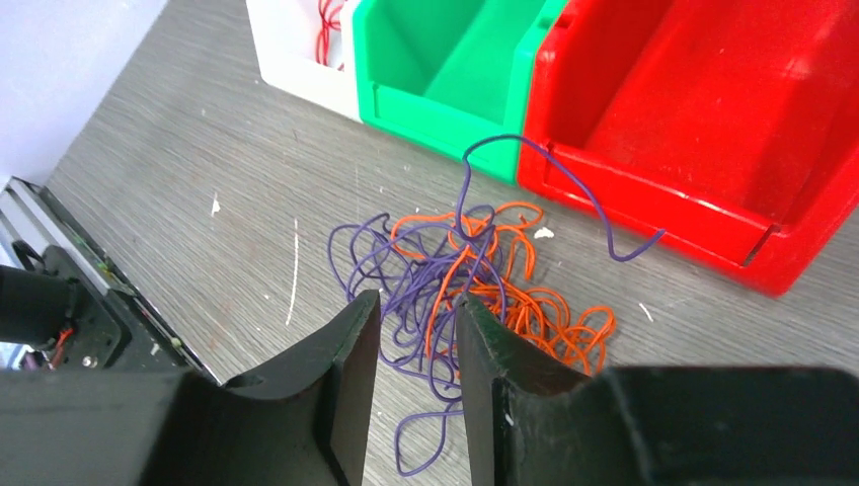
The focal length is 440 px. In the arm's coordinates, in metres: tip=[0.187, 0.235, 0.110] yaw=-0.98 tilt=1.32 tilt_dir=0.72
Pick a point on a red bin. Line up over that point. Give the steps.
Red bin: pixel (693, 103)
Spot straight below the gripper: (499, 350)
Error right in the image ≈ 0.115 m
Error up in the image ≈ 0.116 m
Image right, in the arm's axes = (cos(yaw), sin(yaw)) = (cos(-0.98), sin(-0.98)) = (0.557, -0.830)
Image up, in the arm's axes = (-sin(yaw), cos(yaw)) = (0.830, 0.557)
Move = error right · image right + error up · image up = 0.115 · (0.557, -0.830) + 0.116 · (0.830, 0.557) = (0.160, -0.031) m
Goal = tip + move = (0.187, 0.235) + (0.160, -0.031) = (0.347, 0.204) m
Length of the move = √(0.160² + (-0.031)²) = 0.163 m
Lined up before the move (within 0.02 m)? 0.163 ≥ 0.02, so no
